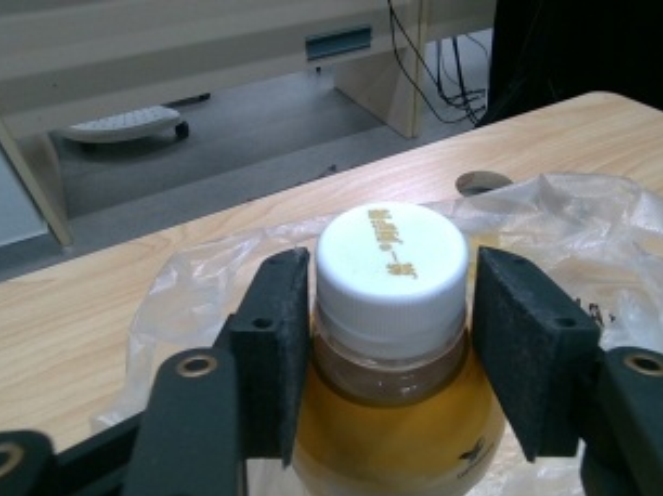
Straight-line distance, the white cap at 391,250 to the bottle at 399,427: 3 centimeters.
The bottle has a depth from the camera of 9 centimeters.
